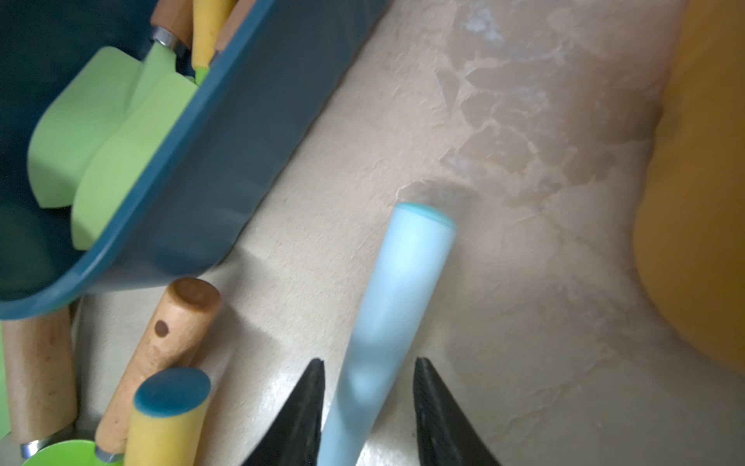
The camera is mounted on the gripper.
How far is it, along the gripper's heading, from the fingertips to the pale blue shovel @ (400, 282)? 1.9 centimetres
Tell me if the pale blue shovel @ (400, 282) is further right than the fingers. Yes
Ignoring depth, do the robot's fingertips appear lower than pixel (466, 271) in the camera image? Yes
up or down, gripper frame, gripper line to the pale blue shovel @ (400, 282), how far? Up 2.7 centimetres
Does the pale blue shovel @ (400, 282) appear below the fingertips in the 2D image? No
